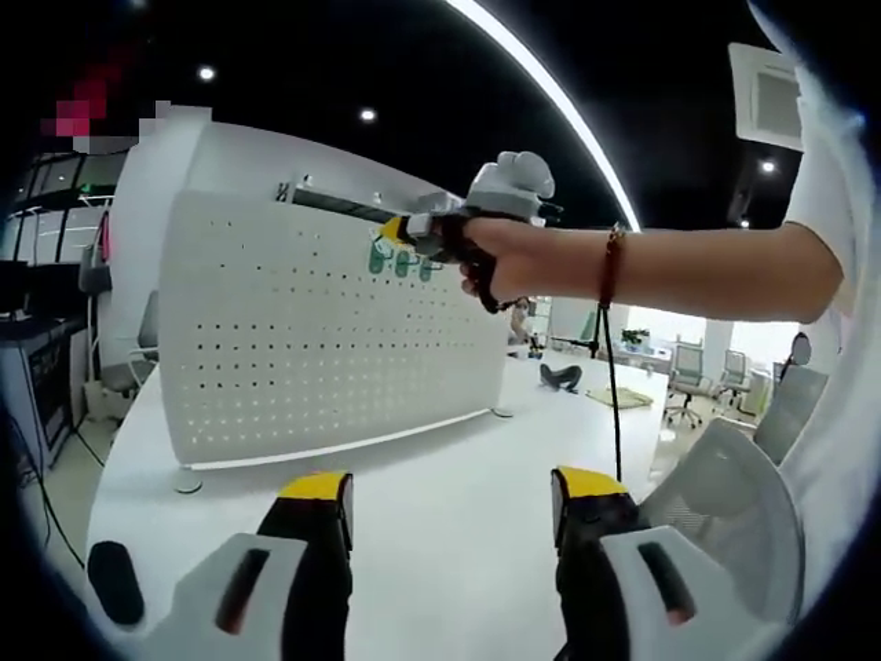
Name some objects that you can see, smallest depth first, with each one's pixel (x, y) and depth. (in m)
- white pegboard: [278, 335], 0.346 m
- folded green cloth: [627, 398], 0.904 m
- black curved object: [569, 378], 1.033 m
- gray mesh chair: [686, 379], 2.775 m
- green potted plant: [632, 339], 3.573 m

